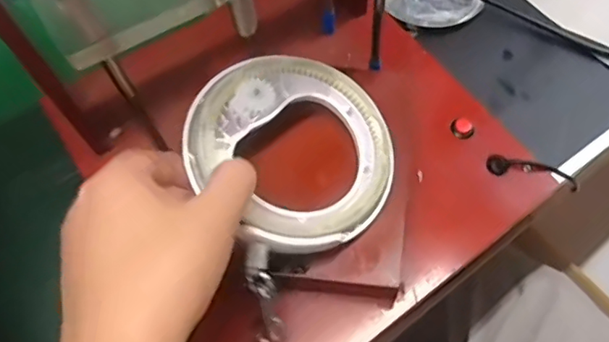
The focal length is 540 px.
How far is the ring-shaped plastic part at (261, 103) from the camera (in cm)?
34.8
